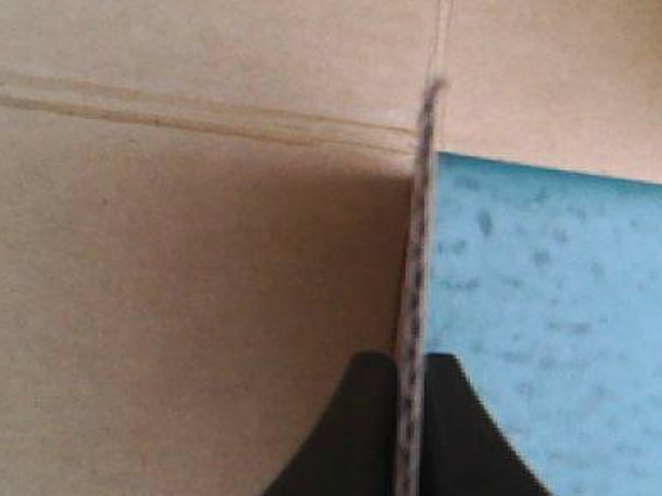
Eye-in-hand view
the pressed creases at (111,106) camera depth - 168 mm
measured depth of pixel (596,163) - 186 mm
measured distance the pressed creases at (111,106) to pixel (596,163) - 105 mm
